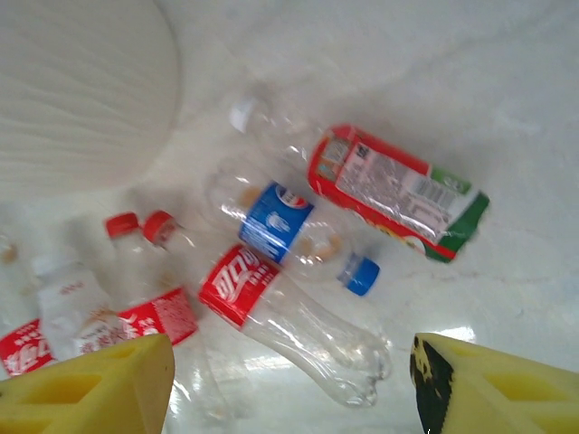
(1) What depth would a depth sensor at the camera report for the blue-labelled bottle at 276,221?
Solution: 27.2 centimeters
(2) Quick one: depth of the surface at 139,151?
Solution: 35.4 centimeters
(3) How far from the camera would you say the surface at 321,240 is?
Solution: 31.5 centimeters
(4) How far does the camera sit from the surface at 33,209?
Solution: 39.8 centimeters
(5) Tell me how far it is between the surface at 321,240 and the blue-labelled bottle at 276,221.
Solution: 6.0 centimeters
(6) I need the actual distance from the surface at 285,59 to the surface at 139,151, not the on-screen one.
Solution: 16.8 centimeters
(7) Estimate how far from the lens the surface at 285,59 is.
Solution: 31.6 centimeters
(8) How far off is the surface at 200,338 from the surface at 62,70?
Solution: 26.4 centimeters
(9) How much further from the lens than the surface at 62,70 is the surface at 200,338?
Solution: 10.7 centimeters
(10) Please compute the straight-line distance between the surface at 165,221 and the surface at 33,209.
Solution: 19.3 centimeters
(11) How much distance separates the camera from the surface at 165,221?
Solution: 31.9 centimeters
